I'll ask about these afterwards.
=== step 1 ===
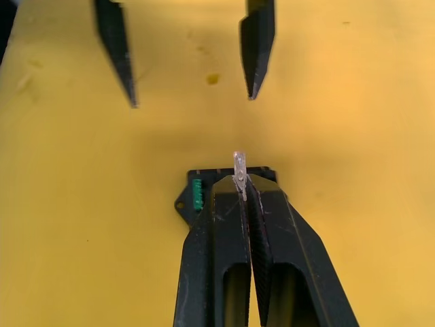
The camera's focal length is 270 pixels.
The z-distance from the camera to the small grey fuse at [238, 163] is 99 millimetres.
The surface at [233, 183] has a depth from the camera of 86 millimetres.
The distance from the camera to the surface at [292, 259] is 59 millimetres.
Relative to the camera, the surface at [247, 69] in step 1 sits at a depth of 168 millimetres.
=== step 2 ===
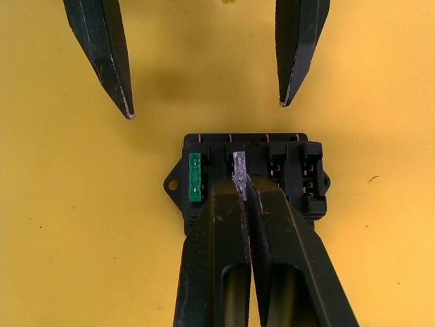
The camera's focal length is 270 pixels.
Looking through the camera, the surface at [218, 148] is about 119 millimetres away.
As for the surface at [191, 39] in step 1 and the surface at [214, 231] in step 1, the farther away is the surface at [191, 39] in step 1.
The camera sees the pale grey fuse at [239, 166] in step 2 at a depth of 108 millimetres.
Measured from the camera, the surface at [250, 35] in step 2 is 158 millimetres away.
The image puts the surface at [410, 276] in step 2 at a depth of 141 millimetres.
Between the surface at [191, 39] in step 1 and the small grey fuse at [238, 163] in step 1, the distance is 197 millimetres.
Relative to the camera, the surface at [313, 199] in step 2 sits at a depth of 115 millimetres.
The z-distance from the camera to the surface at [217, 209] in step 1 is 70 millimetres.
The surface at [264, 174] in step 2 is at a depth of 119 millimetres.
